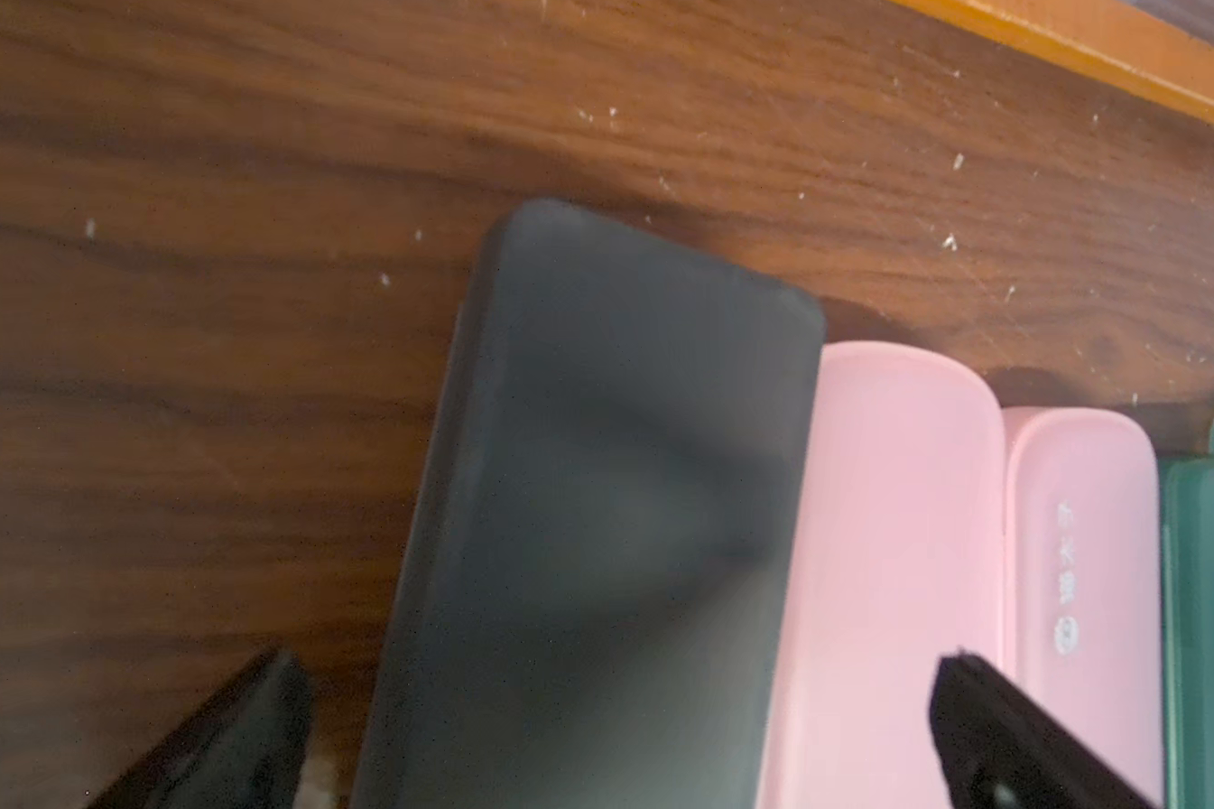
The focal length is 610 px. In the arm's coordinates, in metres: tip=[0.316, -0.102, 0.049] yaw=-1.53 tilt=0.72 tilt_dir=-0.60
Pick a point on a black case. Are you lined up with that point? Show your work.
Black case: at (596, 484)
Going straight down, the gripper lands at: (616, 641)
Offset right in the image ≈ -0.003 m
Offset up in the image ≈ 0.025 m
Image right, in the arm's axes = (cos(yaw), sin(yaw)) = (cos(-1.53), sin(-1.53)) = (0.041, -0.999)
Image up, in the arm's axes = (-sin(yaw), cos(yaw)) = (0.999, 0.041)
Move = offset right * image right + offset up * image up = -0.003 * (0.041, -0.999) + 0.025 * (0.999, 0.041) = (0.025, 0.004) m
Target = tip + move = (0.316, -0.102) + (0.025, 0.004) = (0.341, -0.098) m
Length of the move = sqrt(0.025^2 + 0.004^2) = 0.025 m
Lined up (within 0.02 m)? 0.025 >= 0.02, so no
